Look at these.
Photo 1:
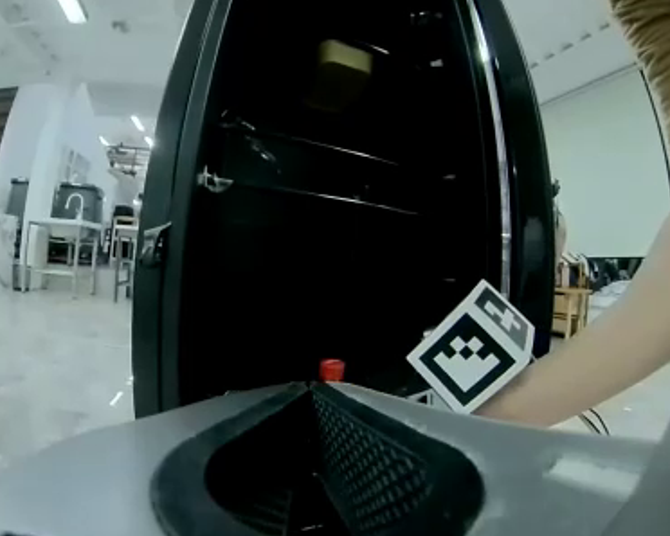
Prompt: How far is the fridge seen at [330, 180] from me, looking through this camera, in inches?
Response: Roughly 11 inches.

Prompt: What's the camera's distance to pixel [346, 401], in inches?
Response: Roughly 4 inches.

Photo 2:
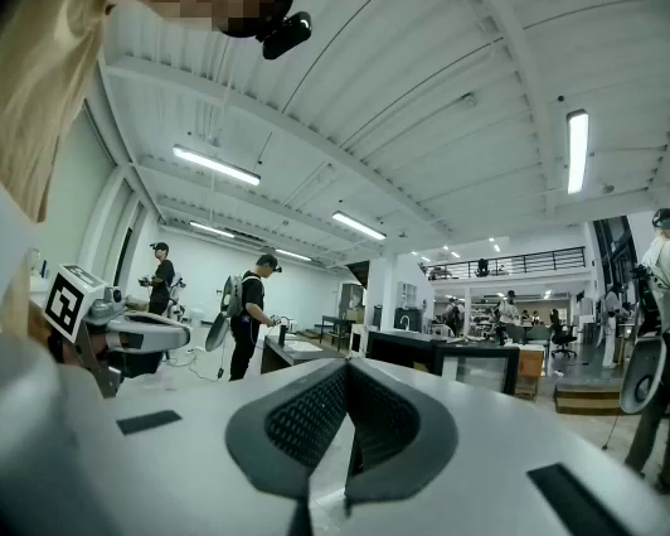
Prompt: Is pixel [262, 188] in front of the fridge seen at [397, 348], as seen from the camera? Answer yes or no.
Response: No.

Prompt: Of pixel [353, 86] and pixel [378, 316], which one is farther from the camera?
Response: Pixel [378, 316].

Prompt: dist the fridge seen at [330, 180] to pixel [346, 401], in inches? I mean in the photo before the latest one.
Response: Roughly 10 inches.

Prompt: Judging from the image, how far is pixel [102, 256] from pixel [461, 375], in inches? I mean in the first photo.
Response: Roughly 150 inches.

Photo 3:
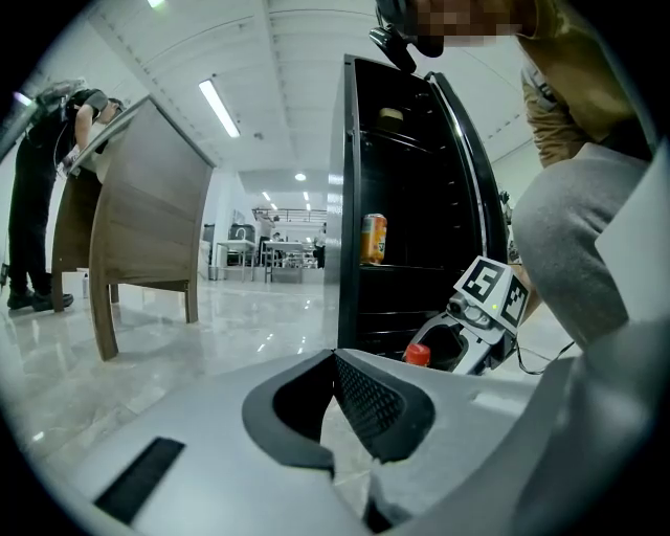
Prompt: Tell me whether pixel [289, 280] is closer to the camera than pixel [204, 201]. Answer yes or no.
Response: No.

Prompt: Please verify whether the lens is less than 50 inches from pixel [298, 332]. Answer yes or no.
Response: Yes.

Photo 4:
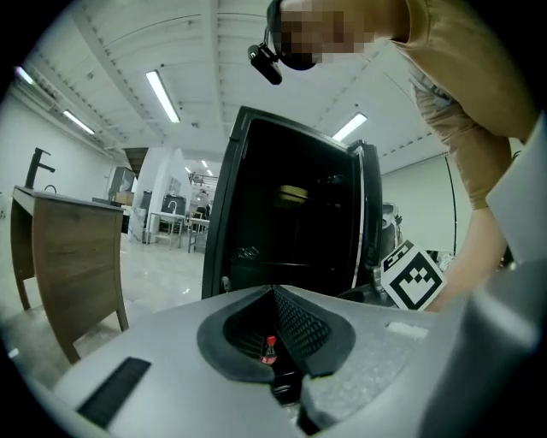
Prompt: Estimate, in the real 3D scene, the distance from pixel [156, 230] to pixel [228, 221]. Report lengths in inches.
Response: Roughly 147 inches.

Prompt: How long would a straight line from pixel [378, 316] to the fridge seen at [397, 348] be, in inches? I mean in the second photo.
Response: Roughly 164 inches.

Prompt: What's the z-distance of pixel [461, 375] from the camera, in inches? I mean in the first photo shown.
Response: Roughly 8 inches.

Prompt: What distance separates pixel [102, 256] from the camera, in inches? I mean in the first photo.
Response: Roughly 104 inches.

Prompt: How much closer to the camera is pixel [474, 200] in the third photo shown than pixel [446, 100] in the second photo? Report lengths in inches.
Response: 33 inches.

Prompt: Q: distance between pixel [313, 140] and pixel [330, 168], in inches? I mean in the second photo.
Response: Roughly 22 inches.

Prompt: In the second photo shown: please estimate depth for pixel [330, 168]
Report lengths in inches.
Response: Roughly 94 inches.

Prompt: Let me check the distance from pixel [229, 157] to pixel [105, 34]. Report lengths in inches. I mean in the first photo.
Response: Roughly 140 inches.

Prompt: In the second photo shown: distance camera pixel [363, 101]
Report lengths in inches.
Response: Roughly 55 inches.

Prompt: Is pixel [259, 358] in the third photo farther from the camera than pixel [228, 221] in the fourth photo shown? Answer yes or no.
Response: Yes.

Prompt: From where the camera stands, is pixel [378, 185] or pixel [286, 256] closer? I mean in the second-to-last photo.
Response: Pixel [378, 185].

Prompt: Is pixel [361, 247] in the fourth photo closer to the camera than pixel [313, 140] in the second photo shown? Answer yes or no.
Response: Yes.

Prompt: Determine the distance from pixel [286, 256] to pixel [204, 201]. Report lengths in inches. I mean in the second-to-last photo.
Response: Roughly 106 inches.

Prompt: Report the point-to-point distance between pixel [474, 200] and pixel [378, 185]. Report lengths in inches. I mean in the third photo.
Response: Roughly 13 inches.

